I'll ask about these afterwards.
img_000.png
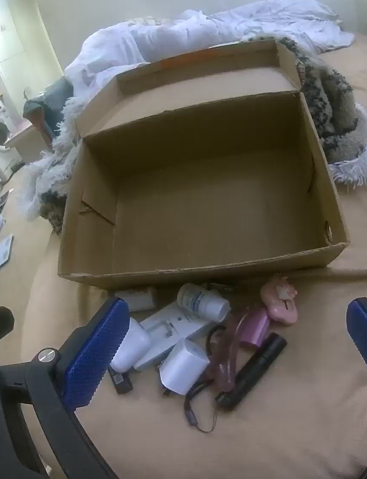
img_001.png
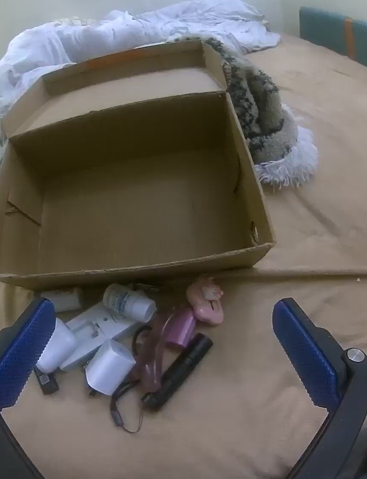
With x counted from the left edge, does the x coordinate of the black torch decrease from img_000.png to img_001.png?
Yes

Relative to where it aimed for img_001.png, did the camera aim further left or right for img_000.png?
Left

